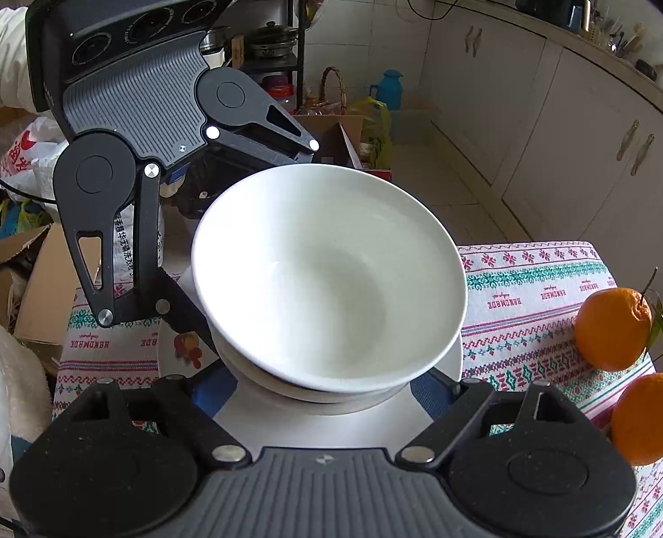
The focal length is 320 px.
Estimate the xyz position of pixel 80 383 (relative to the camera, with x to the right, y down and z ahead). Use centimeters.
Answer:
(-19.1, 8.4, 17.6)

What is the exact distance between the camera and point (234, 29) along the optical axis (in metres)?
1.10

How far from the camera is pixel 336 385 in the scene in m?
0.08

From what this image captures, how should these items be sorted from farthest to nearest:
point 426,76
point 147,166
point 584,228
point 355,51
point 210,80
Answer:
point 426,76 > point 355,51 > point 584,228 > point 210,80 > point 147,166

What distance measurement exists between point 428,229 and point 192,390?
11.3 centimetres

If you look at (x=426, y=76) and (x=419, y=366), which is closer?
(x=419, y=366)

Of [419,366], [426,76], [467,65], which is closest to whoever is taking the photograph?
[419,366]

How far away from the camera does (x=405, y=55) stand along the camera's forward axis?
52.68 inches

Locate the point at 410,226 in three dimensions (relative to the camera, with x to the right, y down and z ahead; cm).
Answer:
(3.5, -1.9, 13.9)

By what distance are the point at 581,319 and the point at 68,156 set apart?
37.2cm

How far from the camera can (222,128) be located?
152mm

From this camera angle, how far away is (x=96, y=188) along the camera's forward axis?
106 mm

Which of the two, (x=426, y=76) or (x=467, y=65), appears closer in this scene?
(x=467, y=65)

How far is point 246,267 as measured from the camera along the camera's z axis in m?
0.13

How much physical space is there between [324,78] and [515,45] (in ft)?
2.93

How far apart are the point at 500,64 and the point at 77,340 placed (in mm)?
1400

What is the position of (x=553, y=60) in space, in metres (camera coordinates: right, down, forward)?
(0.712, -0.682, 0.673)

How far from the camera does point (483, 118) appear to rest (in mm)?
1113

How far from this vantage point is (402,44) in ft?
4.23

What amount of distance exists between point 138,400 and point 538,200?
119.1cm

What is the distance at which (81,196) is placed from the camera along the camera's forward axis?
102mm

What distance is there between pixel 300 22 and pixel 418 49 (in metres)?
0.71

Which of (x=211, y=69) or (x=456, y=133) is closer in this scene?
(x=211, y=69)
